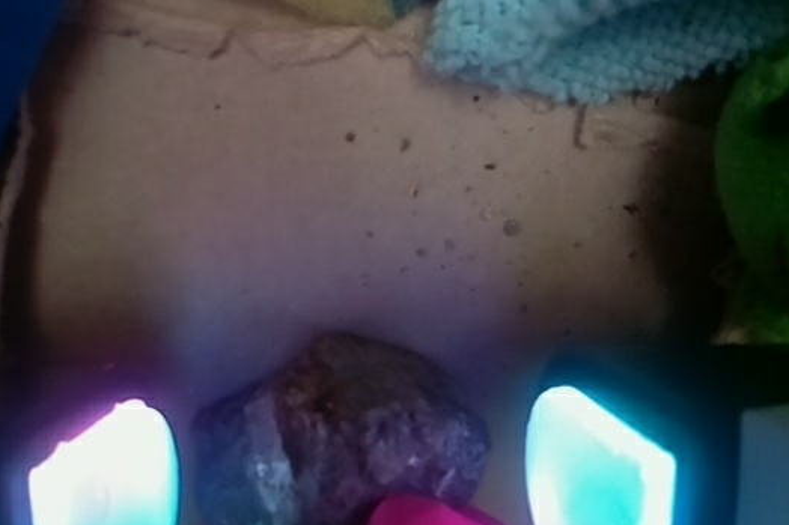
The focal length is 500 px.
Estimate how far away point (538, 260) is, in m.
0.074
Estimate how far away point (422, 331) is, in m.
0.075
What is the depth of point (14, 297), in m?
0.068
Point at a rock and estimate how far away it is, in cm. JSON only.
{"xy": [360, 423], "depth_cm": 5.5}
